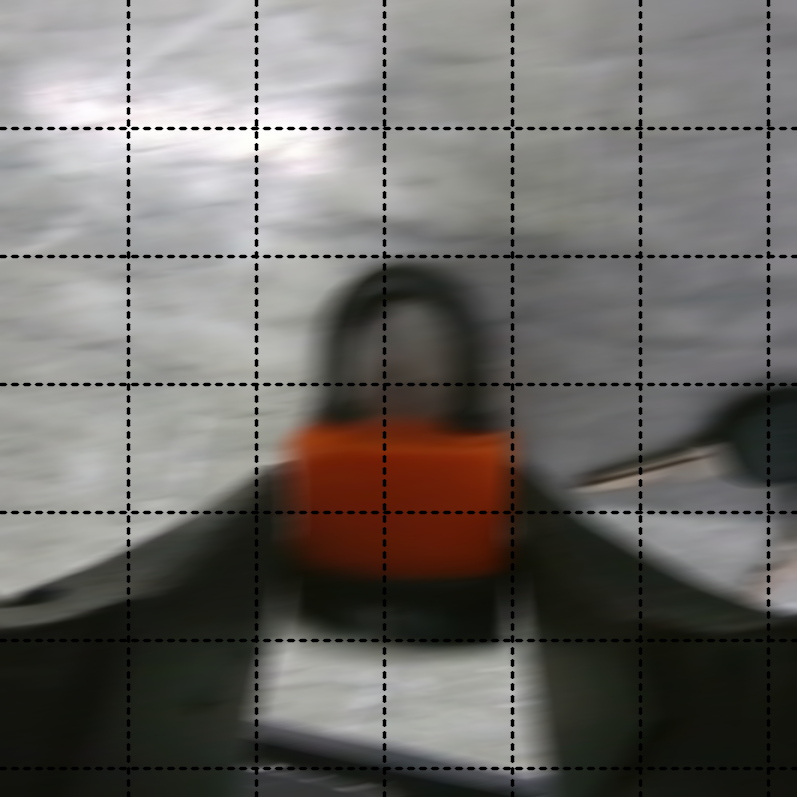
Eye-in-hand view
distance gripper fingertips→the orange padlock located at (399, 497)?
0.026 m
